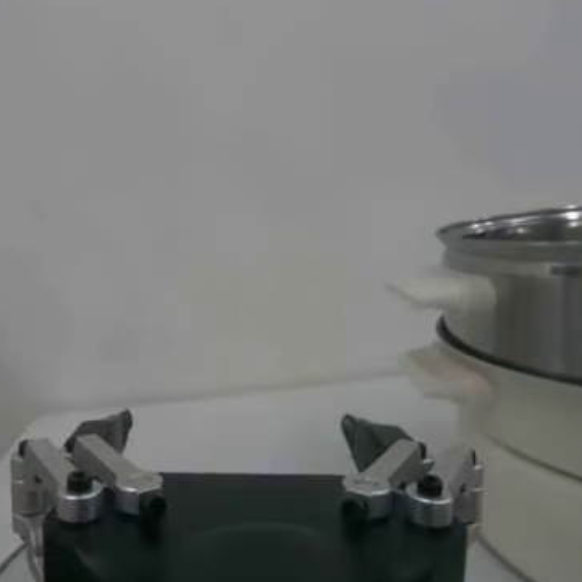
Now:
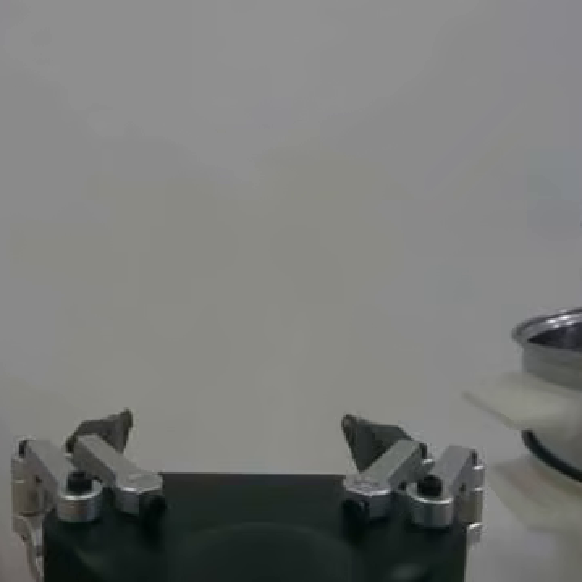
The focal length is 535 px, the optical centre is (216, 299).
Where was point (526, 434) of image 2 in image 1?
[439, 323]
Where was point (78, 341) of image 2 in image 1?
[38, 242]
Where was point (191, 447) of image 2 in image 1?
[147, 346]
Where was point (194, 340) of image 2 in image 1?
[152, 244]
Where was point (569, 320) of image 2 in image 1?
[492, 226]
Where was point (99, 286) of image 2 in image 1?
[58, 188]
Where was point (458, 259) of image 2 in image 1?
[409, 173]
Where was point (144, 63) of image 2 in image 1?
out of view
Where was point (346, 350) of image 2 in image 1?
[298, 257]
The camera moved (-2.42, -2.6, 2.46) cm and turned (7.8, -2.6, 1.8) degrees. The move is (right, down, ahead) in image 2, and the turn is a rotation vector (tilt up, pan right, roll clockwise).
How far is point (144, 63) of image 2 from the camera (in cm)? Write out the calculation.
Match in image 1: out of view, so can't triangulate
Estimated depth ≈ 65.3 cm
